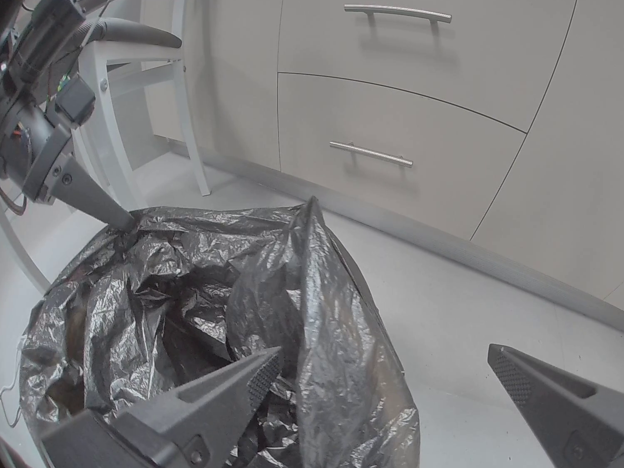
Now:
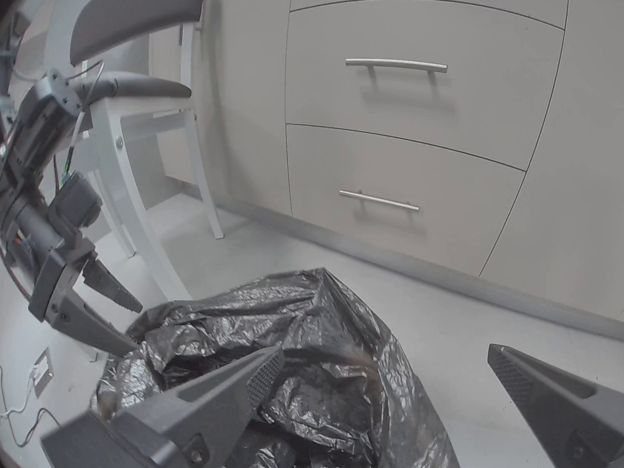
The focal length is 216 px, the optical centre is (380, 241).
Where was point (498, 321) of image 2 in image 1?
[485, 290]
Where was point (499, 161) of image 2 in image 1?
[499, 120]
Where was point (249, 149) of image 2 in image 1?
[238, 100]
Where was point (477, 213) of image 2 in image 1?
[472, 173]
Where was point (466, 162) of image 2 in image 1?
[465, 118]
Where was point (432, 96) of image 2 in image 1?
[433, 47]
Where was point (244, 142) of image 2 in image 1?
[233, 93]
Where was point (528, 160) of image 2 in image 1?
[530, 122]
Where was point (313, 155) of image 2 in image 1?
[304, 105]
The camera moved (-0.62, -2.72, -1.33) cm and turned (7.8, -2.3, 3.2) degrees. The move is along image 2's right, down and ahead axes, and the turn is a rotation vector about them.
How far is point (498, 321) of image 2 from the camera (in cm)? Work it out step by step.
In image 1: (485, 290)
Lens distortion: too large to triangulate
Estimated depth ≈ 46.8 cm
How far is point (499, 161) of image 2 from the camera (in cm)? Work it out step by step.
In image 1: (499, 120)
Lens distortion: too large to triangulate
Estimated depth ≈ 30.0 cm
